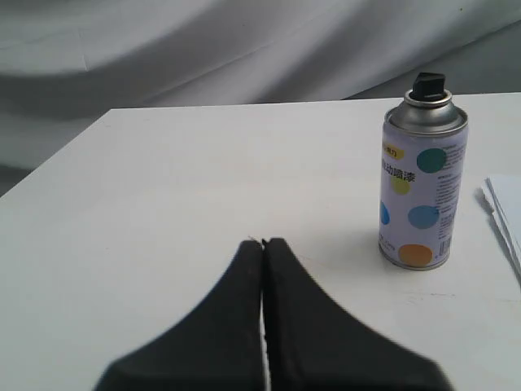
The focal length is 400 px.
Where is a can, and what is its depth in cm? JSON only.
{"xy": [422, 191], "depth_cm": 30.0}
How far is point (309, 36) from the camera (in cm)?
90.1
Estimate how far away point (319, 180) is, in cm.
47.9
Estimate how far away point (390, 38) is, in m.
0.874
